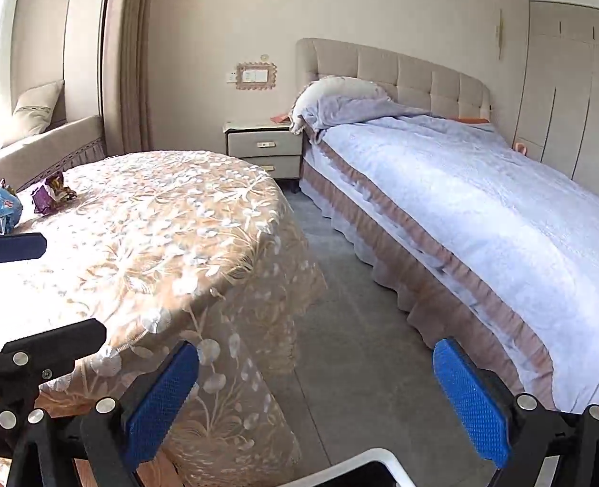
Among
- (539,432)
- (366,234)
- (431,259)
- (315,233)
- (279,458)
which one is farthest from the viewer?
(315,233)

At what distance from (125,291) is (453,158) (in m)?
1.073

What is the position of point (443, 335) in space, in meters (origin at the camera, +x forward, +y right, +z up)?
(0.723, 0.402, -0.254)

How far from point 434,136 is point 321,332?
1.164 meters

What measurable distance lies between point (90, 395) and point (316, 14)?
7.326 ft

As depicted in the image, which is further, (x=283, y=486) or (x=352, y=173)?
(x=352, y=173)

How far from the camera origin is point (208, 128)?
5.966ft

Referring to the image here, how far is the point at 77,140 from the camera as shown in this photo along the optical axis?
995 millimetres

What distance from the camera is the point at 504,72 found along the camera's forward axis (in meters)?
2.063

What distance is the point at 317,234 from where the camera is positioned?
1.400m

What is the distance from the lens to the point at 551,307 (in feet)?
1.257

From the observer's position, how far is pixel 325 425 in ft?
1.996

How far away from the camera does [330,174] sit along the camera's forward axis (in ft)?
4.582

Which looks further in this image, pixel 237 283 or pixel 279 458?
pixel 279 458

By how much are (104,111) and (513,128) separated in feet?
11.974

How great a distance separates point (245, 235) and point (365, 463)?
1.088 feet

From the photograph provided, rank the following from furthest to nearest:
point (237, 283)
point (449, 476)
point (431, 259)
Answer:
1. point (431, 259)
2. point (449, 476)
3. point (237, 283)

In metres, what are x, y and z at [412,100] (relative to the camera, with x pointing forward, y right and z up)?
(1.942, 0.847, 1.116)

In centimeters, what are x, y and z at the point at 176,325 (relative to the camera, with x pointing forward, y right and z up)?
(20.5, -9.5, -6.1)

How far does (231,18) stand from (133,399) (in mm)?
2106

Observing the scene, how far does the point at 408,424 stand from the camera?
23.38 inches

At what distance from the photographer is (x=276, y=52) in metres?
1.670

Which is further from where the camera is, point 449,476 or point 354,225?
point 354,225
